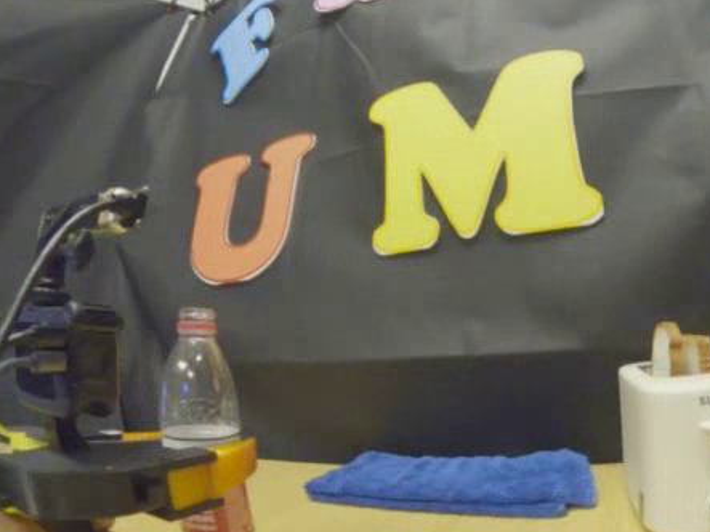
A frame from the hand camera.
1. Distance of the point at (670,207) from the lens? Report lengths in centimeters. Digits only.
53.6
2. Depth estimate for the point at (329,343), please. Report lengths in centimeters. Digits only.
82.5
3. What's the depth to the point at (577,396)? Report lengths in centimeters. Digits only.
59.0
4. Of the two, the point at (244,294) and the point at (254,63), which one is farther back?
point at (254,63)
